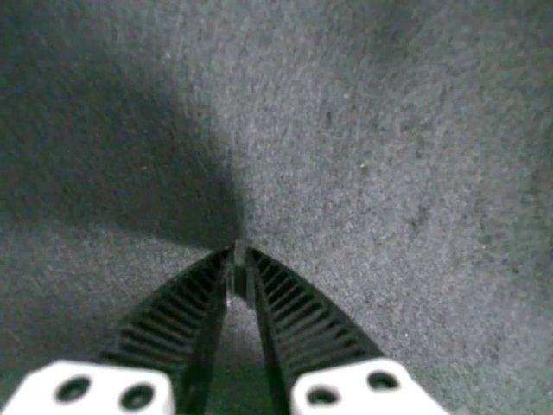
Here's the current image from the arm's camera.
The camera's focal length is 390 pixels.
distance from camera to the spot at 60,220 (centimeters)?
~12.5 cm

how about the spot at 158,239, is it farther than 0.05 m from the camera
yes

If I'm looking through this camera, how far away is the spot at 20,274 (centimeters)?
~13.3 cm

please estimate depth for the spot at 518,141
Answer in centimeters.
~11.2 cm

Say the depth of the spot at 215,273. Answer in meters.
~0.113 m

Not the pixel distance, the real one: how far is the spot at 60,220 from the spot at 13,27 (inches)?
~2.2 in

